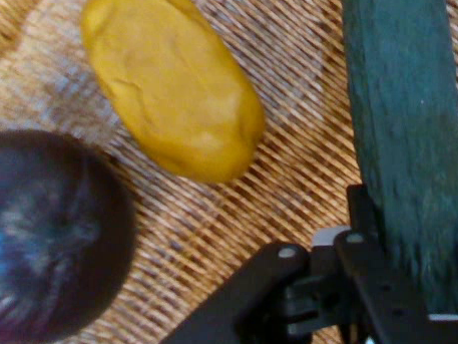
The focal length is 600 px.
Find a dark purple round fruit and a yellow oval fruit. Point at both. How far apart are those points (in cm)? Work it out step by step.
Dark purple round fruit: pixel (48, 235), depth ≈ 21.4 cm
Yellow oval fruit: pixel (171, 91), depth ≈ 22.7 cm
Offset in the image plane ≈ 6.5 cm
Depth offset = 22.7 - 21.4 = 1.3 cm
Distance = √(offset in the image plane² + depth offset²) = √(6.5² + 1.3²) = 6.6 cm
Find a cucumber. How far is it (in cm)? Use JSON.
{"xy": [398, 65], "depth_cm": 16.1}
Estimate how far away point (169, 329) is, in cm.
26.5
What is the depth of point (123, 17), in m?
0.232
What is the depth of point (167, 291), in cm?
26.8
